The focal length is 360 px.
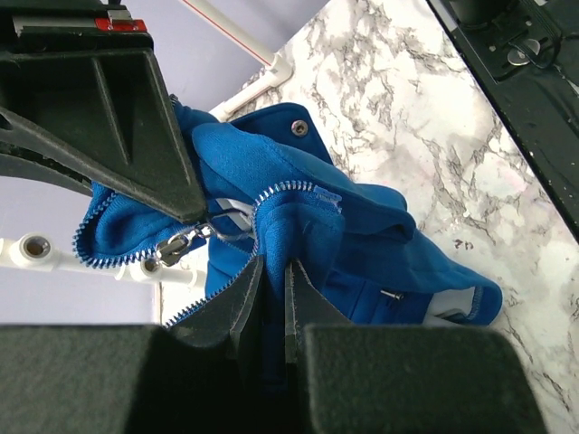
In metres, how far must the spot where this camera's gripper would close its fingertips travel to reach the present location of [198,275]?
0.51

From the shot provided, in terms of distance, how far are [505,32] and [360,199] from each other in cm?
37.0

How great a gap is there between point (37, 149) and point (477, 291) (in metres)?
0.35

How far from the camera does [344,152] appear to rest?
1.732ft

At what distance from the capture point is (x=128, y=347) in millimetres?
33

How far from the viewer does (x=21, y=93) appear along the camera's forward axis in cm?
14.1

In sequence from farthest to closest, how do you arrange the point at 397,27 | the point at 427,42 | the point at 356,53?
1. the point at 356,53
2. the point at 397,27
3. the point at 427,42

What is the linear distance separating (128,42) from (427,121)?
383 mm

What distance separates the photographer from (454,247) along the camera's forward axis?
1.259ft

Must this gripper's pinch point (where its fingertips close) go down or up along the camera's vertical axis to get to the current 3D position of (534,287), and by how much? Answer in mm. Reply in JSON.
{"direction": "down", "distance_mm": 42}

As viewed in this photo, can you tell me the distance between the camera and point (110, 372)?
0.104ft

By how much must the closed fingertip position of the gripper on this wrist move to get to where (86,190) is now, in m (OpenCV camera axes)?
(-0.084, -0.032, 0.005)

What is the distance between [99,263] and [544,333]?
0.36 metres

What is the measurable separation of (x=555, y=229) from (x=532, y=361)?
4.82 inches

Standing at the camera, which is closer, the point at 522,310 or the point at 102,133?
the point at 102,133

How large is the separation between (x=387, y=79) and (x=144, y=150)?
446mm

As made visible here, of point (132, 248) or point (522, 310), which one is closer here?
point (132, 248)

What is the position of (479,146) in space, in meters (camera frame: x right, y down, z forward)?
(0.209, -0.084, 0.395)

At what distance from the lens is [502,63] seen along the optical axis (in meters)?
0.39

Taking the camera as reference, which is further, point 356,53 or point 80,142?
point 356,53

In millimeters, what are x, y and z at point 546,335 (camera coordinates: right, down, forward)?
(226, 102, 311)

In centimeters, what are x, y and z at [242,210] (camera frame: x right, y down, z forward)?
(-2.4, -0.5, 16.9)

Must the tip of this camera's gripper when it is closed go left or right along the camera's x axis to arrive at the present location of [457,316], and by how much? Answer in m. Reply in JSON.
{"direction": "right", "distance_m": 0.168}

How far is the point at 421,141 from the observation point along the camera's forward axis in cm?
44.5

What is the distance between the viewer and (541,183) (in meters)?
0.34

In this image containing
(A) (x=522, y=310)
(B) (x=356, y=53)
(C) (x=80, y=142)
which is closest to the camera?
(C) (x=80, y=142)

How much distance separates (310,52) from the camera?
645 millimetres
